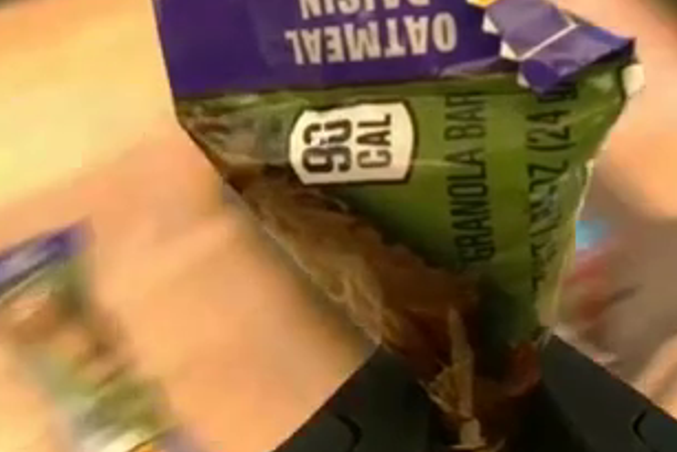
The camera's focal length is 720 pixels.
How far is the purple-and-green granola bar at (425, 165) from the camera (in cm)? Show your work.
Real size ≈ 3.8 cm
Edges: (297, 259), (609, 33)
Size in the image = sqrt((609 - 297)^2 + (259 - 33)^2) = 385 px
Distance from the camera = focal length * real size / size in the image = 720 * 3.8 / 385 = 7.1 cm
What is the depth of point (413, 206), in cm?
6.6
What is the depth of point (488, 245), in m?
0.067
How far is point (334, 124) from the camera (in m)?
0.066
